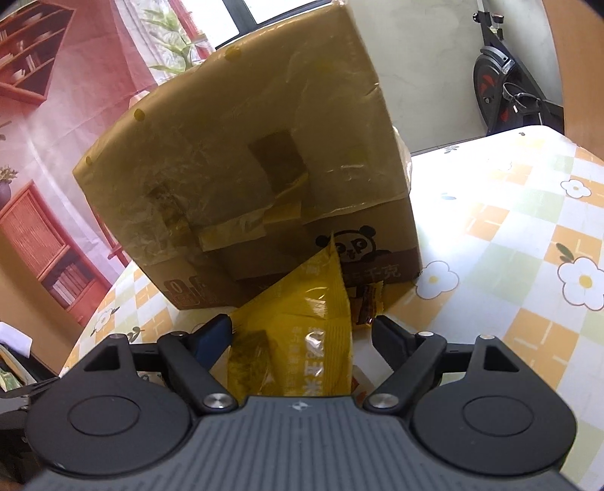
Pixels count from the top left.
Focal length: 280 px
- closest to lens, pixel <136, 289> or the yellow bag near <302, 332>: the yellow bag near <302, 332>
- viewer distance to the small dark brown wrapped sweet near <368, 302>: 22.6 cm
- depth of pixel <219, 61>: 13.7 cm
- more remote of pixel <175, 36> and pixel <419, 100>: pixel <419, 100>
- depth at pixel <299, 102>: 15.1 cm
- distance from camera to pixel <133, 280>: 50.0 cm
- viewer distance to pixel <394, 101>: 137.6 cm
